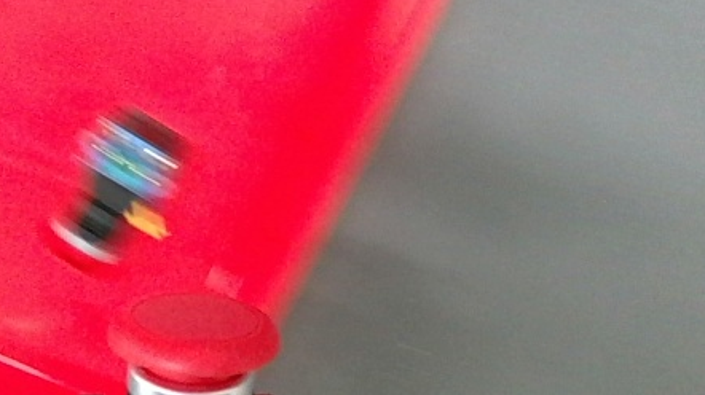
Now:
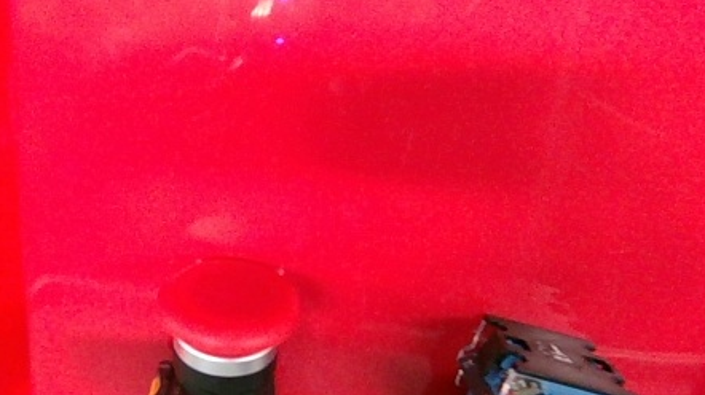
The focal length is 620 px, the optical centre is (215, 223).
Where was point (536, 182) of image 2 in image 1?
[177, 28]
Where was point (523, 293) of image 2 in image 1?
[166, 102]
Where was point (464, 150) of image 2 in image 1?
out of view
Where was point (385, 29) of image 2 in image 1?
out of view
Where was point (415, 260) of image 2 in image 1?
[106, 63]
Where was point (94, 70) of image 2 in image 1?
out of view
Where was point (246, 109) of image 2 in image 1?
out of view
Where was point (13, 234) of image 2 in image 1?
out of view
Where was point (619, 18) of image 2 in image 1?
out of view
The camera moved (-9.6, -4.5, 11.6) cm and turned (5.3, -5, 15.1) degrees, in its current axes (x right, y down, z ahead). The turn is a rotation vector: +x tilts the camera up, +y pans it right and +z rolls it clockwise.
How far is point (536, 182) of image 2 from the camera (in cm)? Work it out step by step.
Same point in image 1: (177, 28)
Lens distortion: small
With the camera's turn undone = (177, 28) rotated by (-5.3, 5, -15.1) degrees = (190, 99)
Parallax in x = 190 − 536 = -346 px
Pixels from centre = 190 − 215 = -25 px
Depth = (focal length × move right − pixels from centre × move ahead) ÷ parallax = (620 × (-9.6) − (-25) × 11.6) ÷ (-346) = (-5952 − (-290)) ÷ (-346) = -5662 ÷ (-346) = 16.4 cm
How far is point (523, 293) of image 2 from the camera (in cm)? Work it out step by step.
Same point in image 1: (166, 102)
Lens distortion: small
With the camera's turn undone = (166, 102) rotated by (-5.3, 5, -15.1) degrees = (198, 170)
Parallax in x = 198 − 523 = -325 px
Pixels from centre = 198 − 215 = -17 px
Depth = (focal length × move right − pixels from centre × move ahead) ÷ parallax = (620 × (-9.6) − (-17) × 11.6) ÷ (-325) = (-5952 − (-197.2)) ÷ (-325) = -5754.8 ÷ (-325) = 17.7 cm
